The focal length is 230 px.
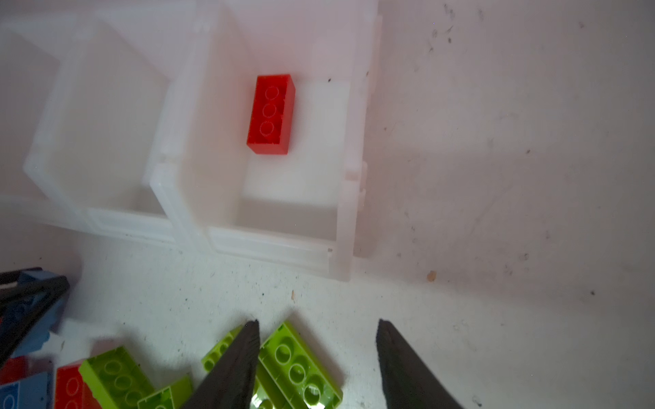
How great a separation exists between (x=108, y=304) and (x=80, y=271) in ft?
0.176

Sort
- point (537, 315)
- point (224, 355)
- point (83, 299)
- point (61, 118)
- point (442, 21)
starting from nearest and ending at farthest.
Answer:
point (224, 355), point (537, 315), point (61, 118), point (442, 21), point (83, 299)

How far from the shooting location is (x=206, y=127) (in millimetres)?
171

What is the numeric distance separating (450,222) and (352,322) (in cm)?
10.5

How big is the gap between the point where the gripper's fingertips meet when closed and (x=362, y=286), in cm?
9.7

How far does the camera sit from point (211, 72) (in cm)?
16.8

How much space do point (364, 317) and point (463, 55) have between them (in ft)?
0.744

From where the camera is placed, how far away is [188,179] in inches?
6.27

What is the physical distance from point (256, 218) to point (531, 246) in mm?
214

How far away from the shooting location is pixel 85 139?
199mm

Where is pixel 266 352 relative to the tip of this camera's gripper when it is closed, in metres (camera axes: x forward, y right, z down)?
(0.085, -0.037, 0.059)

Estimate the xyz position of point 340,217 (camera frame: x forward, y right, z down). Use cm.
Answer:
(12.5, 1.4, 0.8)

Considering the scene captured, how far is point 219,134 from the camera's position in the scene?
185mm

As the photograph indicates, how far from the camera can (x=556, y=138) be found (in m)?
0.174

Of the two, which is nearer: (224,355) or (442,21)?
(224,355)

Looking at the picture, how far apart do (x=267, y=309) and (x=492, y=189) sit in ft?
0.658

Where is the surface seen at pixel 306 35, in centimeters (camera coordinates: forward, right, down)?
(17.7, -0.7, -12.1)

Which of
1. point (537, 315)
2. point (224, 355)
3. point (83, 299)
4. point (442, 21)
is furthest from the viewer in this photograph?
point (83, 299)

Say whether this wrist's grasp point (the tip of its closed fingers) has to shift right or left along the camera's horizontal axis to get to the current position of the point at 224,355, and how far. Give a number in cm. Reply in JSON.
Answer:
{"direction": "left", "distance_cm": 2.8}

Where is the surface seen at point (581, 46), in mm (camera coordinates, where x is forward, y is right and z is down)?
(183, 213, -117)

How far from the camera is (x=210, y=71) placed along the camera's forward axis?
0.548 ft

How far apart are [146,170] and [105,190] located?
0.040 metres

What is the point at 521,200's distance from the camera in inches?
6.73

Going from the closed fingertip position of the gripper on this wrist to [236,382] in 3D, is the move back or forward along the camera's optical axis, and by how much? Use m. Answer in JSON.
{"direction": "back", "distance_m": 0.026}

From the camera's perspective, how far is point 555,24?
0.627 ft

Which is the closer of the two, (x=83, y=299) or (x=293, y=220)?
(x=293, y=220)

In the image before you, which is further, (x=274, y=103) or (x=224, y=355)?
(x=274, y=103)
